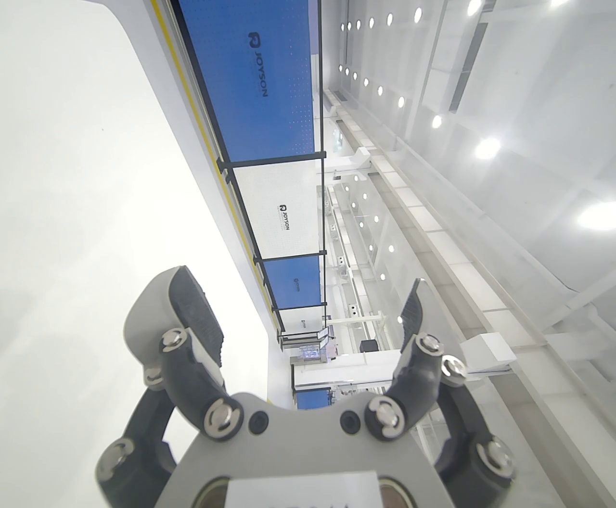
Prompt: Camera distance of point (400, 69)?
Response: The distance between the lens and point (400, 69) is 14.0 ft.

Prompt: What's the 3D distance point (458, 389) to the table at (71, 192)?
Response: The vector from point (458, 389) to the table at (71, 192) has a length of 1.1 ft.

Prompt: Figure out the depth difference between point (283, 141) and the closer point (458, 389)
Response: Along the depth axis, point (283, 141) lies beyond point (458, 389) by 6.5 ft.

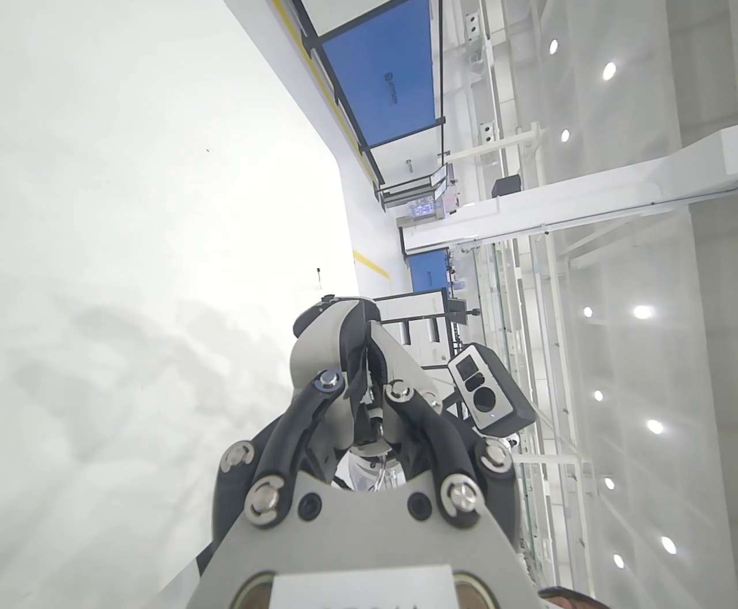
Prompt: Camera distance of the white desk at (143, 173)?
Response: The distance between the lens and the white desk at (143, 173) is 0.7 ft.

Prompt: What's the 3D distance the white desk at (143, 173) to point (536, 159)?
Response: The vector from the white desk at (143, 173) to point (536, 159) has a length of 15.3 ft.

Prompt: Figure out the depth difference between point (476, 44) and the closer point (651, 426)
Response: Along the depth axis, point (476, 44) lies beyond point (651, 426) by 2.2 ft.

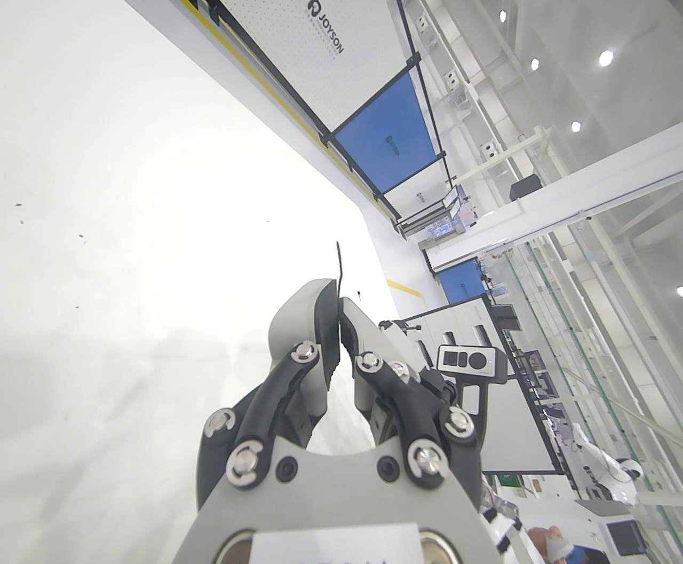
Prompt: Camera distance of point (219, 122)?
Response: The distance between the lens and point (219, 122) is 1.1 ft.

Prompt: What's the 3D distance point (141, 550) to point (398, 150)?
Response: The vector from point (141, 550) to point (398, 150) has a length of 10.3 ft.

